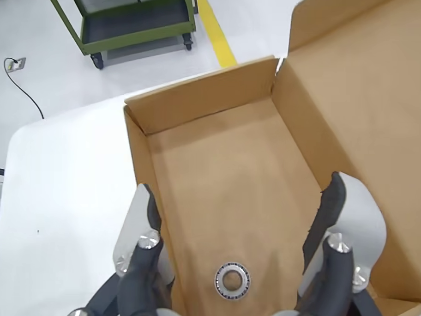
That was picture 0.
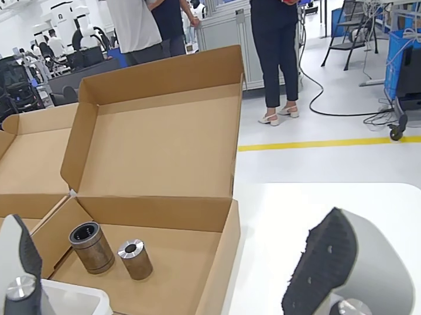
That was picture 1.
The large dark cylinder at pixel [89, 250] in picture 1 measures 4.8 centimetres across.
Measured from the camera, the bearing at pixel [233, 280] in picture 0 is 24.1 centimetres away.
